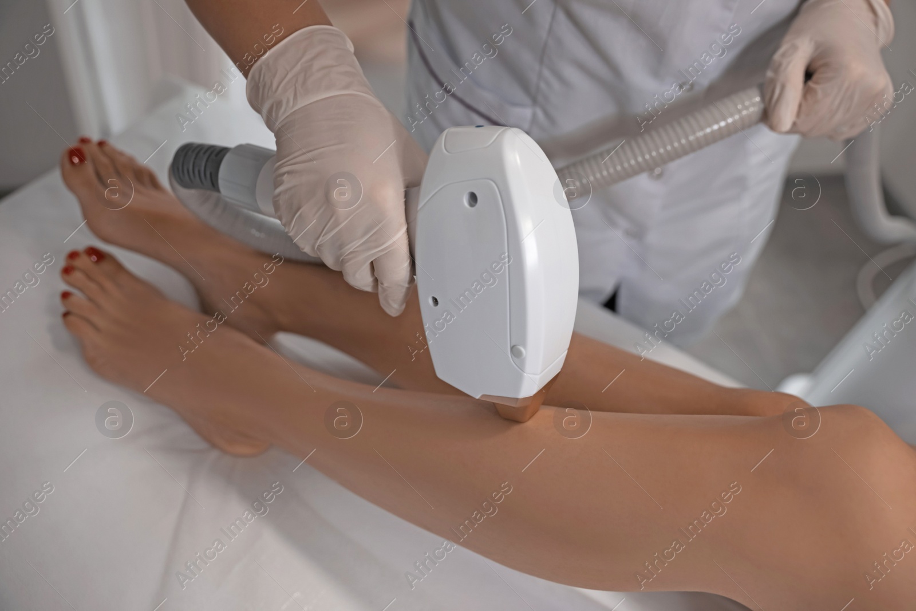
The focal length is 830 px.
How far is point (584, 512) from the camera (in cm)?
46.6
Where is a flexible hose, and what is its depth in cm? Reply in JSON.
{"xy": [665, 142], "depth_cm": 53.5}
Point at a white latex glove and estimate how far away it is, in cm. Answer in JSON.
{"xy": [337, 160], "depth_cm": 46.9}
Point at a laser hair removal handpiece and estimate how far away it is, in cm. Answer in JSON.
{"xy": [453, 253], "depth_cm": 38.8}
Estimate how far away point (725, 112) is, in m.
0.55
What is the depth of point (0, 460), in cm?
55.7
